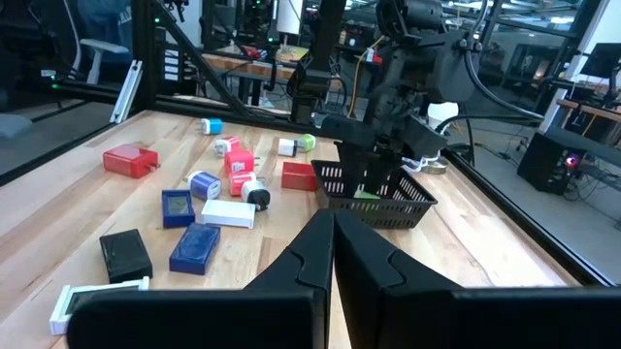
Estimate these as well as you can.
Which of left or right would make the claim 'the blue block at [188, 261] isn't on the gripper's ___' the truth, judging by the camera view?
Right.
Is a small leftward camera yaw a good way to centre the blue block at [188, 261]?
Yes.
